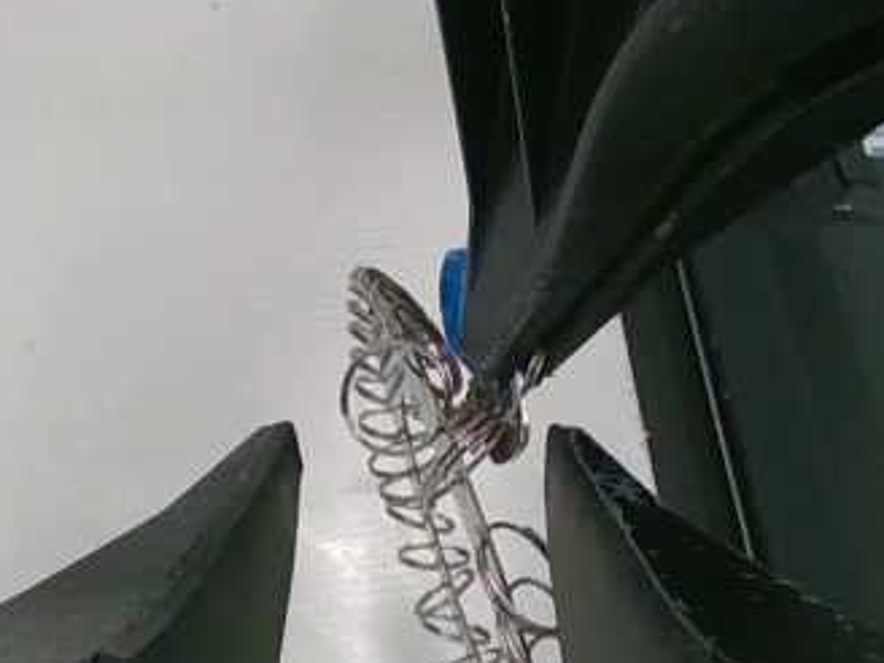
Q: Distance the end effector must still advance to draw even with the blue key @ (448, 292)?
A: 58 mm.
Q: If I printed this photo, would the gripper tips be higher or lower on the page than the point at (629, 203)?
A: Lower.
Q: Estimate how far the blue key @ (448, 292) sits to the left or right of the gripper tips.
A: 6 mm to the right.
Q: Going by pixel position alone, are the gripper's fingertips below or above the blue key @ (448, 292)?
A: Below.
